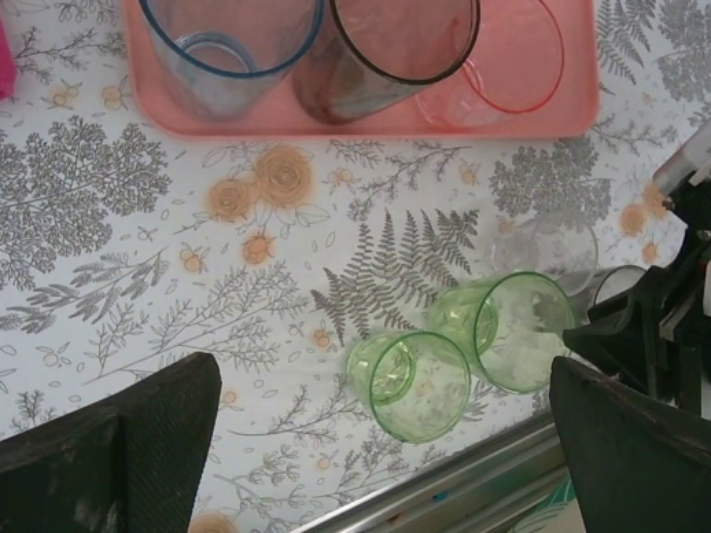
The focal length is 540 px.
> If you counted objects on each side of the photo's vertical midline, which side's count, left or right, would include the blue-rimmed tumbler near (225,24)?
Left.
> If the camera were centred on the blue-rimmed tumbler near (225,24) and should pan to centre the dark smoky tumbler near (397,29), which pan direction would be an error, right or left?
Left.
